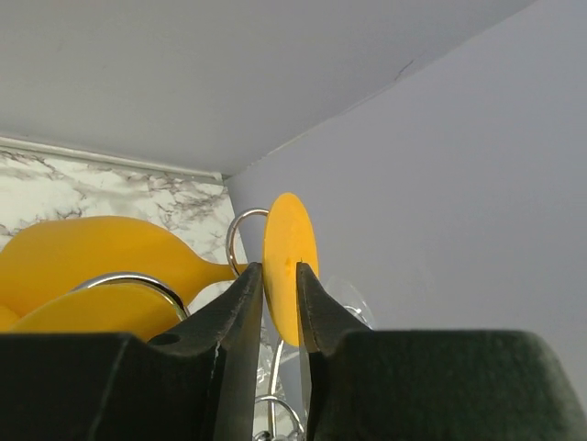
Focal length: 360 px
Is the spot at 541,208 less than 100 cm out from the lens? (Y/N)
Y.
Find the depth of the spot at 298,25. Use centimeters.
40.9 cm.
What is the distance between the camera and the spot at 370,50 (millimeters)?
500 mm.
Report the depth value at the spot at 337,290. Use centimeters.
66.5 cm.
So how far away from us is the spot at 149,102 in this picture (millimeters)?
463 mm.
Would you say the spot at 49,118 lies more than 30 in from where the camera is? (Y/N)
N.
